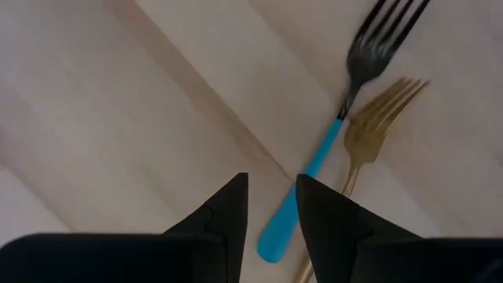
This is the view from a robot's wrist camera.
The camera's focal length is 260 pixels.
Operator: Would the horizontal pixel coordinate of the centre be smaller than that of the gold fork @ 371,122?
Robot: yes
Operator: Going to the gold fork @ 371,122 and then back again, does the gripper move leftward first, in the camera's view?
Robot: no
